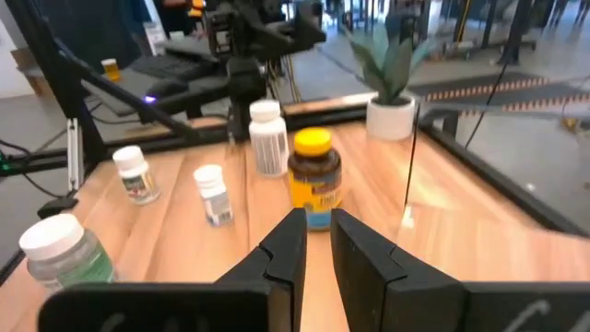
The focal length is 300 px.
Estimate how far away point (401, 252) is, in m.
0.07
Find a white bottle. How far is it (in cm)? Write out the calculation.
Pixel: (267, 124)
Edge pixels: (264, 99), (272, 175)
Apparent size = sqrt((272 - 264)^2 + (175 - 99)^2) = 76 px
True size: about 13.6 cm
Depth = focal length * true size / apparent size = 300 * 13.6 / 76 = 53.7 cm
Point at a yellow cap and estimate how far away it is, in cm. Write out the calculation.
Pixel: (312, 137)
Edge pixels: (294, 142), (330, 142)
Apparent size = 330 - 294 = 36 px
True size: about 4.5 cm
Depth = focal length * true size / apparent size = 300 * 4.5 / 36 = 37.5 cm
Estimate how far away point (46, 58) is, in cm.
55.9
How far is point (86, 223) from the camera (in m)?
0.49
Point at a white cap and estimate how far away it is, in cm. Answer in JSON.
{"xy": [56, 233], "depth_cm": 29.5}
